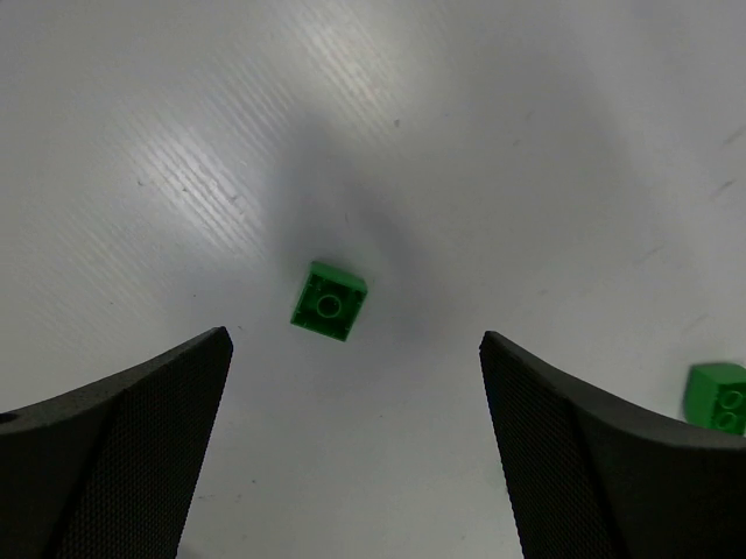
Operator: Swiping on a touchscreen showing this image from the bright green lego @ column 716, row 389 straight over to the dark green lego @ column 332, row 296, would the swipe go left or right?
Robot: left
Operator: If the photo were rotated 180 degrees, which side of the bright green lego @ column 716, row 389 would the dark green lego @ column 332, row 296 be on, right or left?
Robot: right
